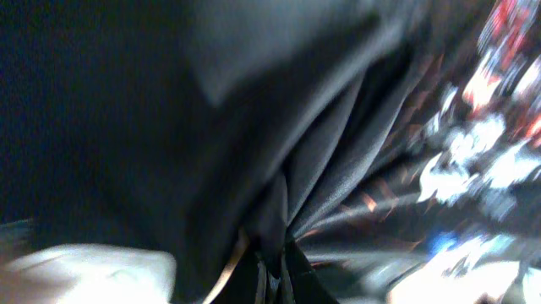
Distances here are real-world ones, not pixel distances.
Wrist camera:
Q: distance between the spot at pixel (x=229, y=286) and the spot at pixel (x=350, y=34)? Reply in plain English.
About 0.141 meters, straight-line.
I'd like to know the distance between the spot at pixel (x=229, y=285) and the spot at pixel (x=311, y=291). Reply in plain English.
Roughly 0.018 meters in a straight line.
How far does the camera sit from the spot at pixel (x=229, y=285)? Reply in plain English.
Roughly 0.061 meters from the viewpoint.
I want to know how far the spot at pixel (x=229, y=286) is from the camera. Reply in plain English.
Its depth is about 0.060 meters.
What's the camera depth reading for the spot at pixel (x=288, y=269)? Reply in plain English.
I'd estimate 0.067 meters.
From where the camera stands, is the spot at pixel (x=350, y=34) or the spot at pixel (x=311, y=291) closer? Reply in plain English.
The spot at pixel (x=311, y=291), it seems.
